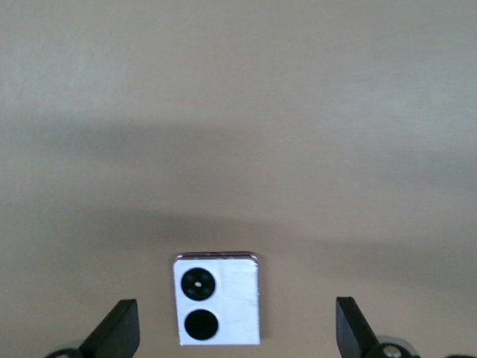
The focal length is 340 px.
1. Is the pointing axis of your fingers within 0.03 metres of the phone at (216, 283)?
no
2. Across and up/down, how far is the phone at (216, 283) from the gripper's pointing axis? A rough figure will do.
3 centimetres to the left, then 4 centimetres down
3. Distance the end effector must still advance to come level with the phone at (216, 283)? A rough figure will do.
~12 centimetres
